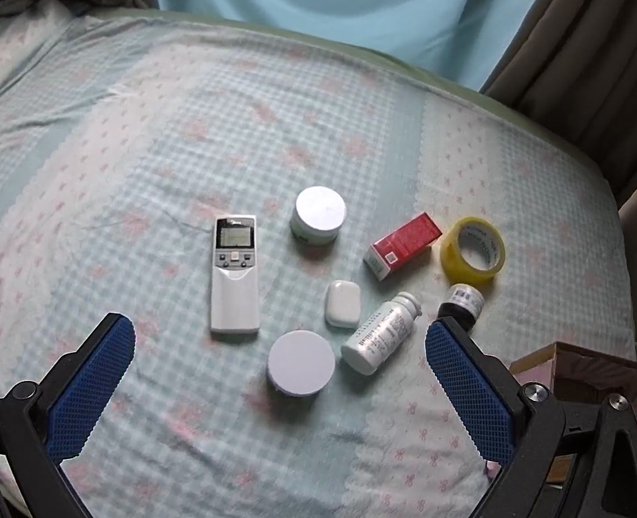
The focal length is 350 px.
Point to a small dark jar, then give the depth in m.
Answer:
[463, 301], 0.415 m

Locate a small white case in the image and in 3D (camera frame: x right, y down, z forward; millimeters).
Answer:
(342, 303), at (30, 54, 421)

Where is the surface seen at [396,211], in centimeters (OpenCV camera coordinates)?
(11.9, -7.0, 51.4)

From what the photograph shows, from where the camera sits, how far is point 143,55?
58.8 centimetres

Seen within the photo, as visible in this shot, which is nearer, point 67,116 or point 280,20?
point 67,116

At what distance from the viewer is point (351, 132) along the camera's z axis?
0.57m

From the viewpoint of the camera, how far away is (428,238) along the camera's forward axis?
458 millimetres

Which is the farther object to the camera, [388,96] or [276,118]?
[388,96]

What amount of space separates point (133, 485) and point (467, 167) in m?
0.70

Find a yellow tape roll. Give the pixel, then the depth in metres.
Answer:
(473, 251), 0.506 metres

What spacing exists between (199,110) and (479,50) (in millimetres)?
807

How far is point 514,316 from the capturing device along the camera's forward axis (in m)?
0.47

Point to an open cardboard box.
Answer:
(592, 376)

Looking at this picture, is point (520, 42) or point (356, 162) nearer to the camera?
point (356, 162)

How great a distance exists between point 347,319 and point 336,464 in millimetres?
177

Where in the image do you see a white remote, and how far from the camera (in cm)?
(234, 273), 41.0 cm

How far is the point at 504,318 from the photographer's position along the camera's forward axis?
463 mm

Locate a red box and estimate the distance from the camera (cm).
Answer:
[403,245], 44.8 cm

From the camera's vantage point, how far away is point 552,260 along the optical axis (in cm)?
52.3

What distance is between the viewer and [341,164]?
53.4cm

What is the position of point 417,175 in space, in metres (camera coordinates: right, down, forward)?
(0.168, -0.136, 0.553)

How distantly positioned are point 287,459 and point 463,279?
1.076 ft

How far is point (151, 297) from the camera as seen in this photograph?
0.39m
